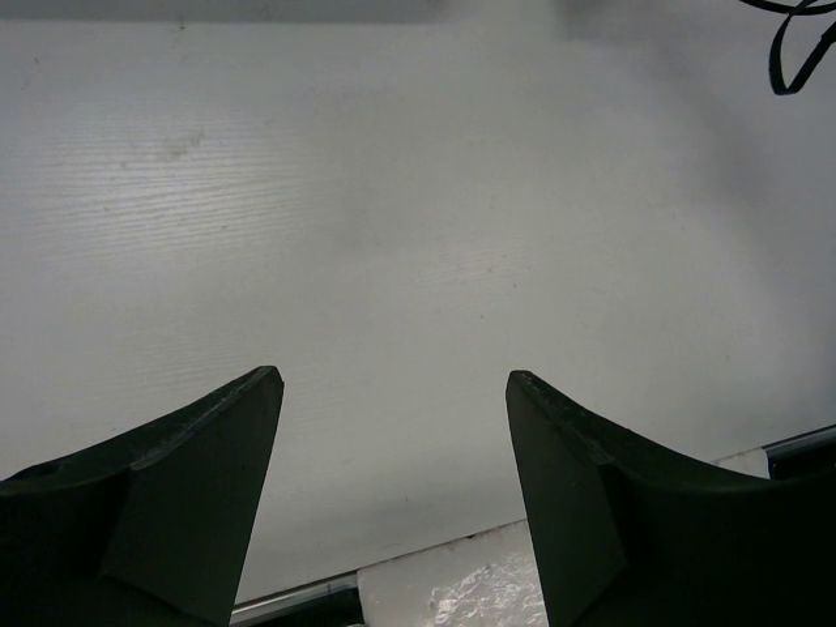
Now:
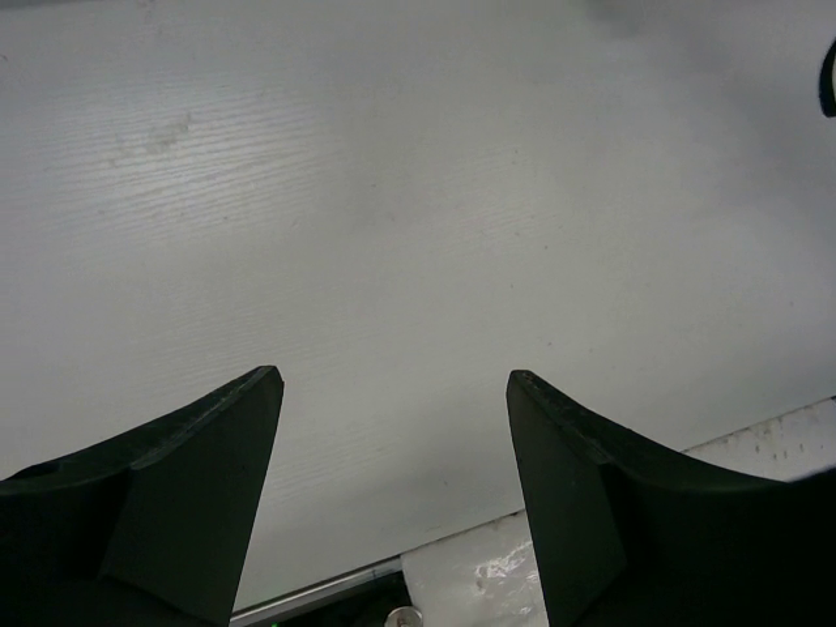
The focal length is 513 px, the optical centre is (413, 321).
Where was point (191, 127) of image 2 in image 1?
[202, 142]
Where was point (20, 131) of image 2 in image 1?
[40, 127]
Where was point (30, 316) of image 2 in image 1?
[20, 300]
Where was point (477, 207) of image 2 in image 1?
[456, 242]
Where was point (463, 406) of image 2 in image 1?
[429, 426]
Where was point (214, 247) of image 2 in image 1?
[210, 253]
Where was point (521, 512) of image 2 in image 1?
[478, 534]
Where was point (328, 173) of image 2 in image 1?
[323, 197]
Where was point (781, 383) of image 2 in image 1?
[719, 429]
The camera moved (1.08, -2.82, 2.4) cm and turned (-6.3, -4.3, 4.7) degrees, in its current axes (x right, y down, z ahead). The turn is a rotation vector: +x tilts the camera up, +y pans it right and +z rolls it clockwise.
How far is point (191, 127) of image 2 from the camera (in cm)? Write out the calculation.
Match in image 1: (202, 142)
Lens distortion: small
Corrected for the turn = (202, 142) rotated by (6.3, 4.3, -4.7) degrees = (221, 99)
Disparity in x = 221 - 191 = 30 px
Pixels from centre = 221 - 413 = -192 px
Depth = (focal length * move right - pixels from centre * move ahead) / disparity = (513 * 1.08 - (-192) * 2.4) / 30 = (554.04 - (-460.8)) / 30 = 1014.84 / 30 = 33.8 cm
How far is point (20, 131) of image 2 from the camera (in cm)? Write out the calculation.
Match in image 1: (40, 127)
Lens distortion: small
Corrected for the turn = (40, 127) rotated by (6.3, 4.3, -4.7) degrees = (65, 102)
Disparity in x = 65 - 20 = 45 px
Pixels from centre = 65 - 413 = -348 px
Depth = (focal length * move right - pixels from centre * move ahead) / disparity = (513 * 1.08 - (-348) * 2.4) / 45 = (554.04 - (-835.2)) / 45 = 1389.24 / 45 = 30.9 cm
